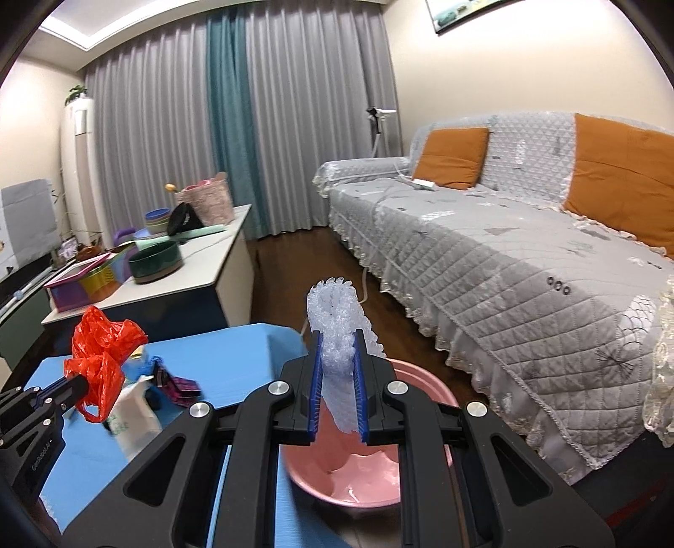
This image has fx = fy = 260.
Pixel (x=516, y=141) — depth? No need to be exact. 0.86 m
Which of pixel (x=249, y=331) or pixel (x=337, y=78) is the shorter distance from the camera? pixel (x=249, y=331)
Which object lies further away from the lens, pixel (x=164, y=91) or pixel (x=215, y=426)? pixel (x=164, y=91)
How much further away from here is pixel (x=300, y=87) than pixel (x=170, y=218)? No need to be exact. 1.01 m
